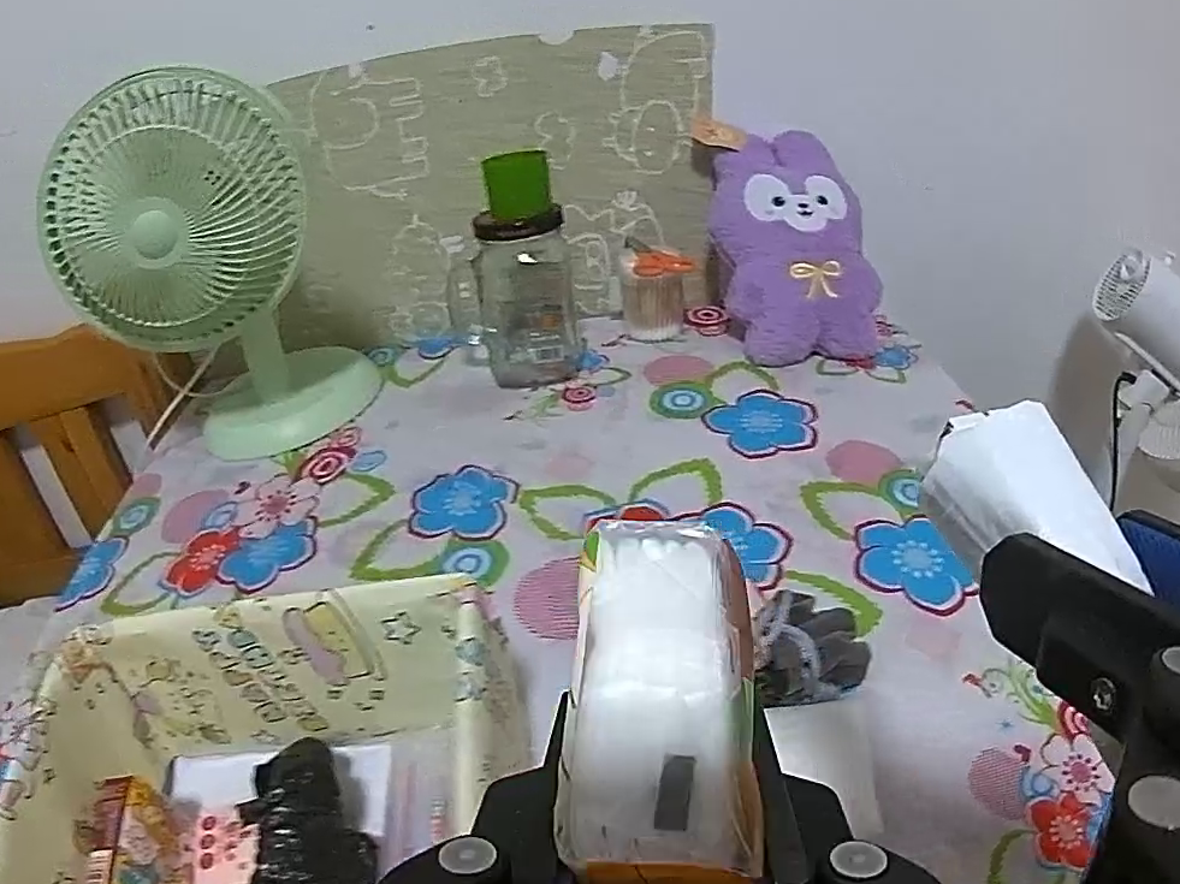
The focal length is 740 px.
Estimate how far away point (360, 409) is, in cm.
58.7
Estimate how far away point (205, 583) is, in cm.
42.4
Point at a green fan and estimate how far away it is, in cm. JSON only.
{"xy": [176, 238], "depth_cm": 38.7}
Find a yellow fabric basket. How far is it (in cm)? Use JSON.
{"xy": [403, 646], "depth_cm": 27.7}
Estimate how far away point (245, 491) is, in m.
0.504
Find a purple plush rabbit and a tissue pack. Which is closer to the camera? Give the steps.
Purple plush rabbit: at (800, 248), depth ≈ 57.1 cm
Tissue pack: at (660, 730), depth ≈ 8.8 cm
Compare the depths: 8.8 < 57.1
Answer: tissue pack
